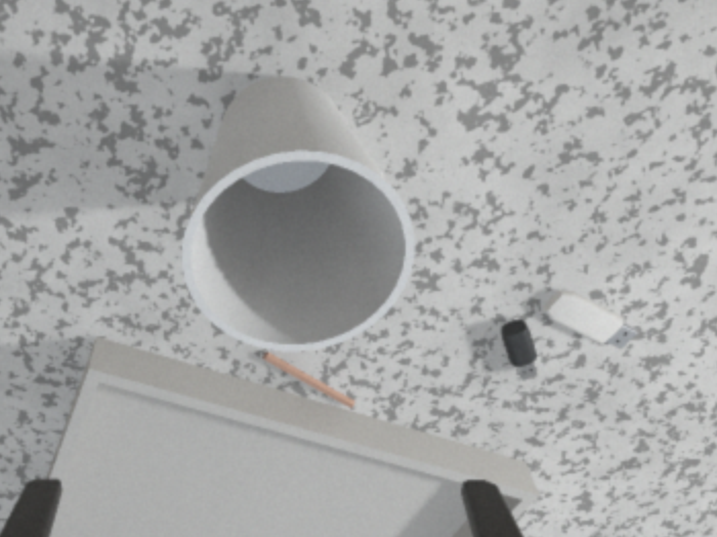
The range from the camera to the USB stick at (588, 318) is 39.2 centimeters.
The tray at (255, 515) is at a depth of 44.8 centimeters.
Looking at the plug at (519, 347) and the cup at (293, 224), the one further back is the plug.
